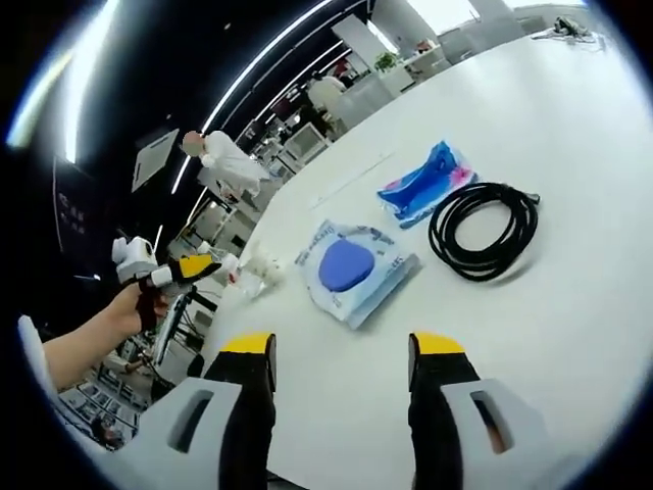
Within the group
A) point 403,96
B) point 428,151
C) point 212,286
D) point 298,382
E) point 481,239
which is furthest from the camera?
point 212,286

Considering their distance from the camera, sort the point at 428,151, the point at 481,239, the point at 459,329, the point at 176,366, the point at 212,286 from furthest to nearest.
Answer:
the point at 212,286
the point at 176,366
the point at 428,151
the point at 481,239
the point at 459,329

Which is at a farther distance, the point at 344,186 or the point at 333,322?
the point at 344,186

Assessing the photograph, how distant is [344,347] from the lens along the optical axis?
21.9 centimetres

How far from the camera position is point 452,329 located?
0.495ft

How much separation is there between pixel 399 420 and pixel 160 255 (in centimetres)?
608.0

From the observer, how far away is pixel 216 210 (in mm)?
4747

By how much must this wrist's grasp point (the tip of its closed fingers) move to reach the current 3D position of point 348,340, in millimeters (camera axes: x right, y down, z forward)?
(2, 58, 95)

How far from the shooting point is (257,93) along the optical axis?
14.872ft

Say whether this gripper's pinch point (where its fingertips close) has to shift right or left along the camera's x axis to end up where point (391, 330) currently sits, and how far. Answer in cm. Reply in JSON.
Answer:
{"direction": "right", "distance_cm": 4.2}

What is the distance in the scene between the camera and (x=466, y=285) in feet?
0.546

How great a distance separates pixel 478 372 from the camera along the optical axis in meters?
0.111

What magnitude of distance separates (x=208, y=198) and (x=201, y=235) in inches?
37.92

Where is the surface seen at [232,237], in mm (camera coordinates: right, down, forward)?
(-2428, -47, 4591)

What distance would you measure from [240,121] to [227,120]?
1.374ft

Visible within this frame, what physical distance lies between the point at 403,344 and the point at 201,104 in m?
4.559

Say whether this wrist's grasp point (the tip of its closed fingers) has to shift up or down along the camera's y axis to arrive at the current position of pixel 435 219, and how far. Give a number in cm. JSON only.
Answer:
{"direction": "up", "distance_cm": 7.6}

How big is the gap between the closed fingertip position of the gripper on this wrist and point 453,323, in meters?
0.093

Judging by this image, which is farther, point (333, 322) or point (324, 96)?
point (324, 96)

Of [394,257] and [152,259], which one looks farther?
[152,259]

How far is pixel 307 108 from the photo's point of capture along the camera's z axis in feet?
9.575

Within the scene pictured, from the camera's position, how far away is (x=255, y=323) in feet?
1.316

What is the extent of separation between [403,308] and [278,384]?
204 mm

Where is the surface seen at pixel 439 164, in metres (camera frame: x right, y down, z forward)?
(0.143, -0.104, 0.264)

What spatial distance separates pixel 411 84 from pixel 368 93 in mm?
3465

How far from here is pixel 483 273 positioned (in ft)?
0.522

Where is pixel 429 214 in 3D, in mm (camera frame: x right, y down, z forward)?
(118, -31, 257)
